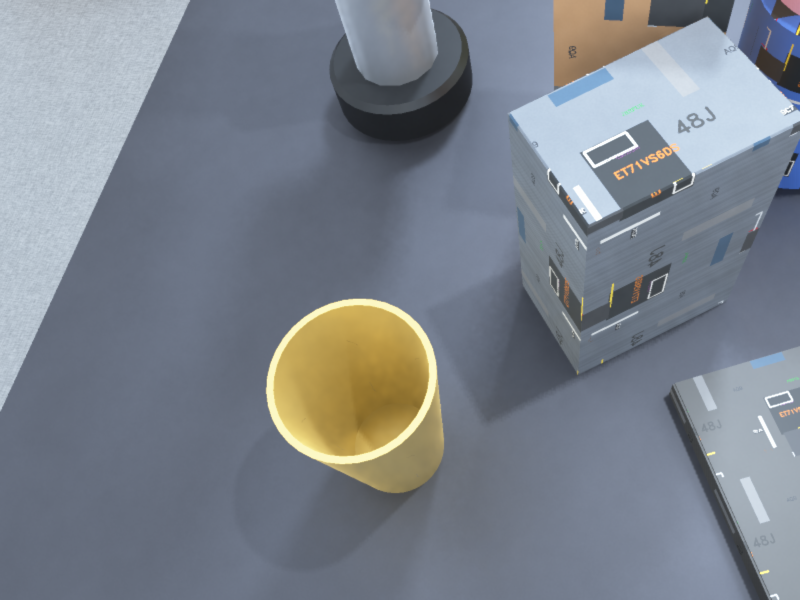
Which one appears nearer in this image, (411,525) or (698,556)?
(698,556)

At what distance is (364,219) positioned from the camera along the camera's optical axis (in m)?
0.486

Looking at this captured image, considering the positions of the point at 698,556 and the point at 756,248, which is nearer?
the point at 698,556

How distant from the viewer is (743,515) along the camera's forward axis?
0.355 metres

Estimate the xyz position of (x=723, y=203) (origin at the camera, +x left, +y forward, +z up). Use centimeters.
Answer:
(-13.2, 31.1, 3.9)

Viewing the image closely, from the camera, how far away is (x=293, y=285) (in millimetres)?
474

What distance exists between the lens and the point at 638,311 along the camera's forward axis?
37.3 cm

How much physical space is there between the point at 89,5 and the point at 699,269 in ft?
6.592

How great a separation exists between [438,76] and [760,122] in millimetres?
238

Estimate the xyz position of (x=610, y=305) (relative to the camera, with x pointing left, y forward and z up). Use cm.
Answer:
(-9.7, 35.1, -0.3)

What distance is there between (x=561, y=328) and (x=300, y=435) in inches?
5.97

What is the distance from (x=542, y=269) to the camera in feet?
1.242

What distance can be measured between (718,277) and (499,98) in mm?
201

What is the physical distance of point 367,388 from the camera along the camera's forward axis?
0.403 m

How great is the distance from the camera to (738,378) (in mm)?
383

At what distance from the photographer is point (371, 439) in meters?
0.417

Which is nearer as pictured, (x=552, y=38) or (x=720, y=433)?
(x=720, y=433)
